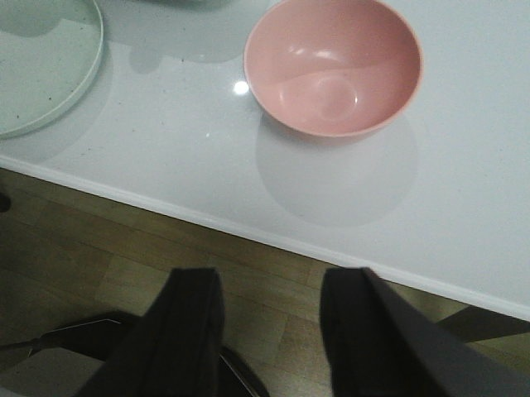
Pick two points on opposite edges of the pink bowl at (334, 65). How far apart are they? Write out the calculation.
Physical span: about 13.1 cm
Edges: (244, 68), (421, 68)
Span in the image = 421 - 244 = 177 px
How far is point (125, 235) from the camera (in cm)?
113.7
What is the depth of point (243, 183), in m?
0.342
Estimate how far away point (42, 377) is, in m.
0.695
